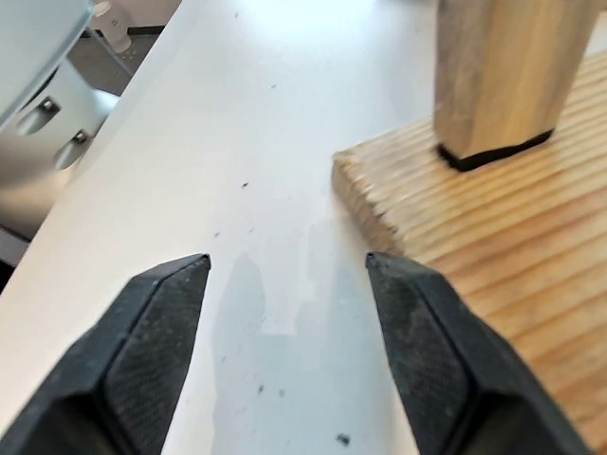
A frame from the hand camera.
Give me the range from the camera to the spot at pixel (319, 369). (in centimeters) That's 10 centimeters.
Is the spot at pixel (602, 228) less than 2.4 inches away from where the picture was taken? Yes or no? No
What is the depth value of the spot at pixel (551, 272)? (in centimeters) It's roughly 9 centimeters from the lens.
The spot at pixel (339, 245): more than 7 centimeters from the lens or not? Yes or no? Yes
